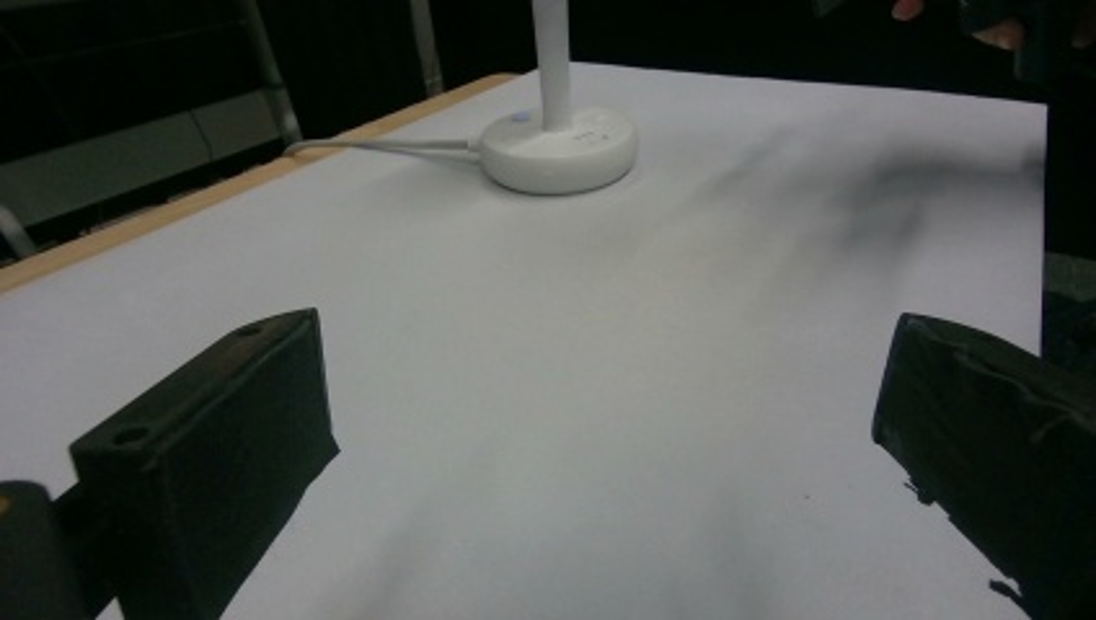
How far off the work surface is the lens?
6.6 in.
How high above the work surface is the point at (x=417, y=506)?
0.0 in.
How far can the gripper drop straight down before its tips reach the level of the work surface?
3.7 in.
